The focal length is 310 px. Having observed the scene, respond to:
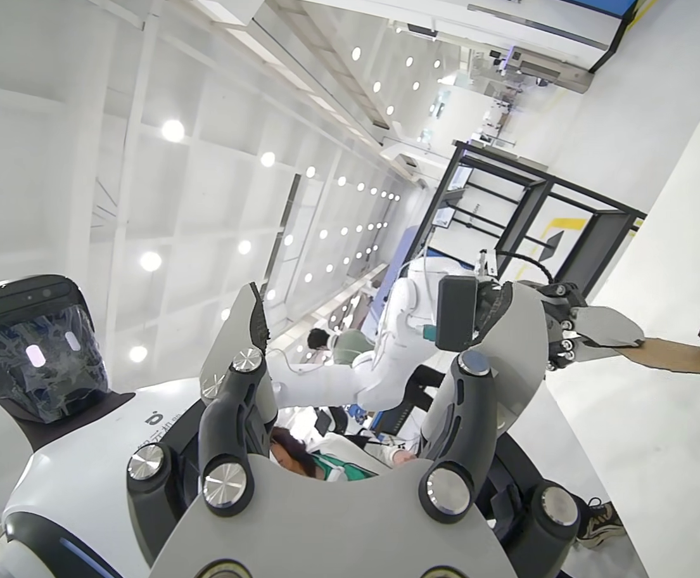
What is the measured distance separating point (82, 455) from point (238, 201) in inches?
161.18

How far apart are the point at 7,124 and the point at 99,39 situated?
0.939 metres

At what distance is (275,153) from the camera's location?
4285 millimetres

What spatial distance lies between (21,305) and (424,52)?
652.7cm

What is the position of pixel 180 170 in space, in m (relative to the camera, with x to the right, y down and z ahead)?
(-1.892, -1.246, 3.190)

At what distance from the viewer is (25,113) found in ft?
6.324

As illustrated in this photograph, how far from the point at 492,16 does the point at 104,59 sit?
3639mm

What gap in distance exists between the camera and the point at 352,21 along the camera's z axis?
4043mm

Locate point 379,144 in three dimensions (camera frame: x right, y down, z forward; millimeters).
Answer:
(459, -2744, 5908)

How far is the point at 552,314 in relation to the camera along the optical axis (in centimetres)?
28.1

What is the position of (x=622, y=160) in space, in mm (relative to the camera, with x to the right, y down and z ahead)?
(1853, -867, 2011)

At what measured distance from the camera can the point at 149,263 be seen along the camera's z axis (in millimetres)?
3294

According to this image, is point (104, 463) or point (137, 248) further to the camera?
point (137, 248)

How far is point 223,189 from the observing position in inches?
147.78

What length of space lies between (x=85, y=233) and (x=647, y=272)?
355.5cm

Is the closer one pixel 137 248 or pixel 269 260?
pixel 137 248

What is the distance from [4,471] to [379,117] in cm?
695.9

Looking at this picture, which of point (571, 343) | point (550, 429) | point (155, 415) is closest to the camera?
point (571, 343)

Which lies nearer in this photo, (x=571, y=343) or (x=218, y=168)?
(x=571, y=343)

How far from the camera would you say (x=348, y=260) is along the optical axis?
265.29 inches

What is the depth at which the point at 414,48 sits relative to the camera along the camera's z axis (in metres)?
5.106

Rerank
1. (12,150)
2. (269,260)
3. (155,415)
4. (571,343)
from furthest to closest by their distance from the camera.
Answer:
(269,260) → (12,150) → (155,415) → (571,343)

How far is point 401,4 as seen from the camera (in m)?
3.014
